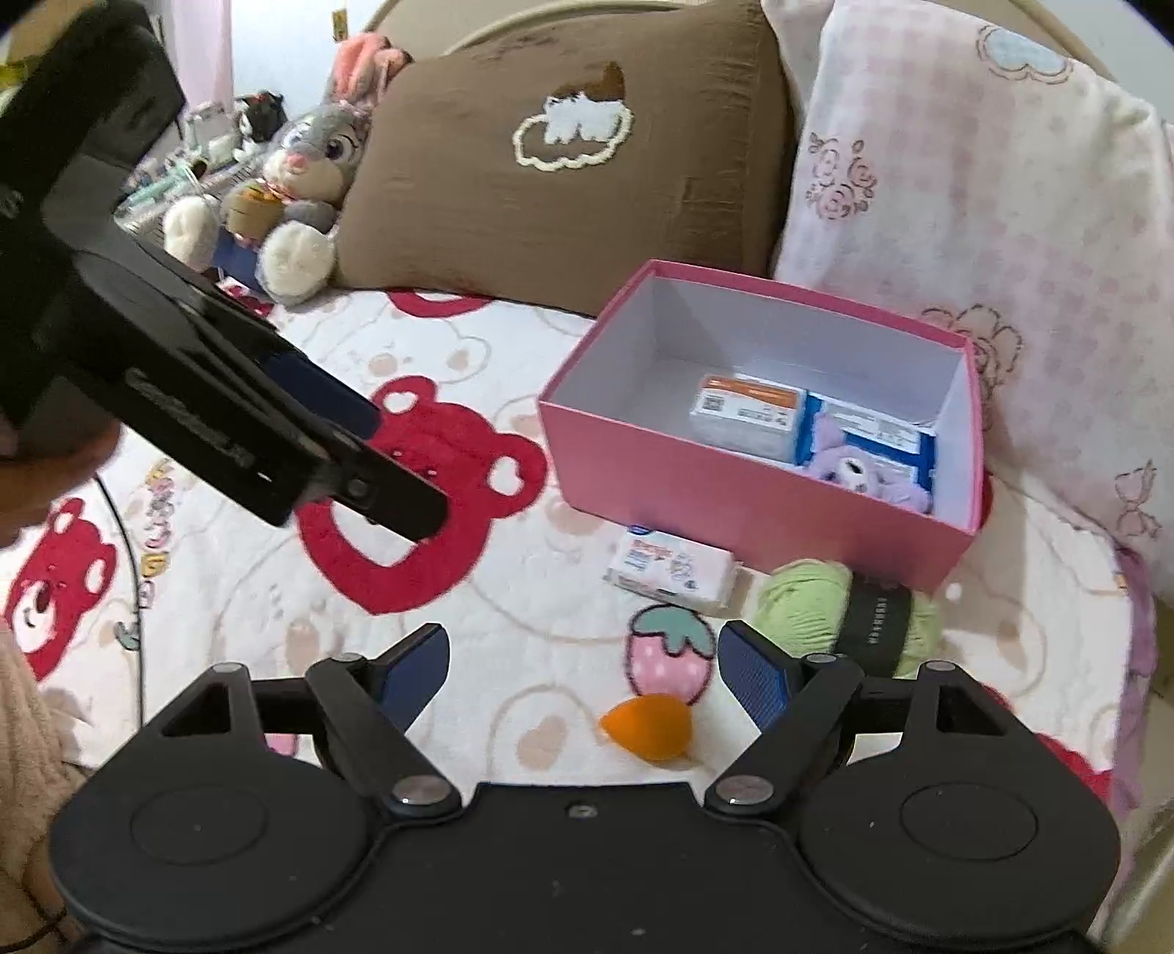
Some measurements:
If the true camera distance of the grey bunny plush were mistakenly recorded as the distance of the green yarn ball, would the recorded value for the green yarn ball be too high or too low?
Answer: Too high.
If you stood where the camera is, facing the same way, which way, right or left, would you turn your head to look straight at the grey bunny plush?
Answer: Left.
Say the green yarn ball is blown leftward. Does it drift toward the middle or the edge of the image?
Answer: The middle.
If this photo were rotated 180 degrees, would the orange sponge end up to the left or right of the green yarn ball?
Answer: Right.
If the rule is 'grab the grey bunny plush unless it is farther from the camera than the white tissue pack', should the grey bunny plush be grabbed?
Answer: No.
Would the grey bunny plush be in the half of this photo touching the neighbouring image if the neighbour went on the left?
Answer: Yes.
